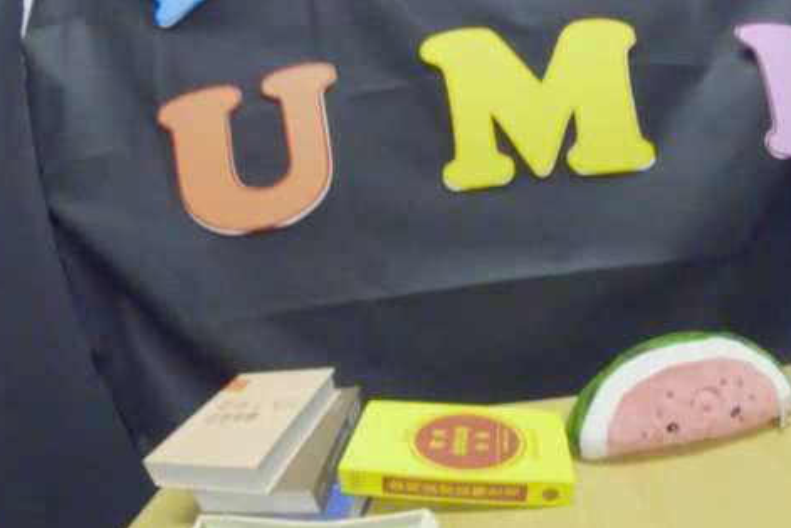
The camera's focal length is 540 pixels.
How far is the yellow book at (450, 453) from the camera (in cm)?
63.4
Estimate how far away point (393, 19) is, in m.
0.778
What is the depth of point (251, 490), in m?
0.535
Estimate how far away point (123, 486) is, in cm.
90.3
